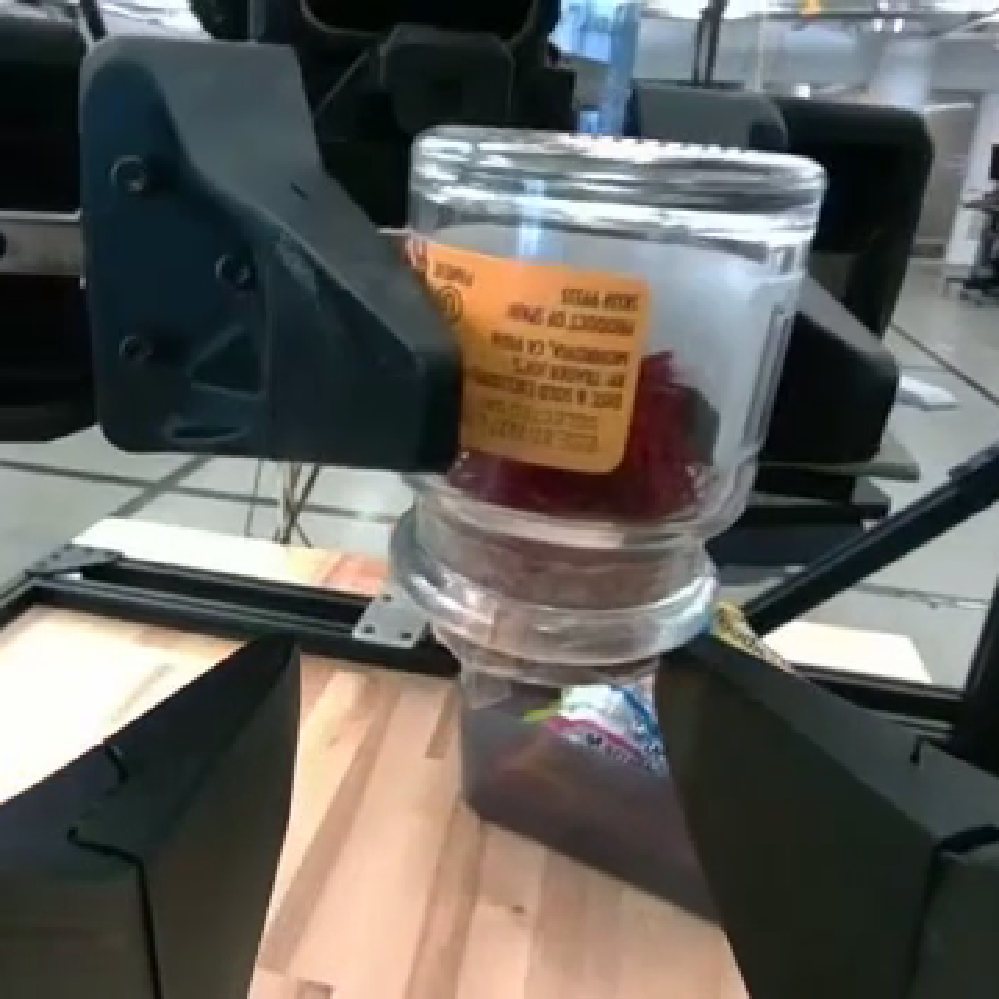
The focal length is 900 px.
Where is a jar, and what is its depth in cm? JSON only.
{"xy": [609, 248], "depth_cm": 7.8}
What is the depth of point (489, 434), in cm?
8.8
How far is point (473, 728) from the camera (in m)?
0.533
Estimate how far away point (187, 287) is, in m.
0.127
